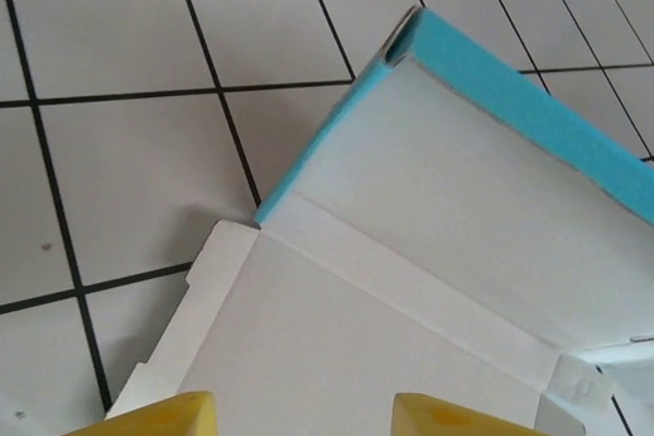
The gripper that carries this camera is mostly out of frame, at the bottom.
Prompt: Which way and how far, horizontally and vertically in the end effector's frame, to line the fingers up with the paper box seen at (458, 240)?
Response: 8.0 cm right, 4.3 cm down

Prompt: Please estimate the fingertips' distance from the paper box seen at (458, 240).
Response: Approx. 18.1 cm

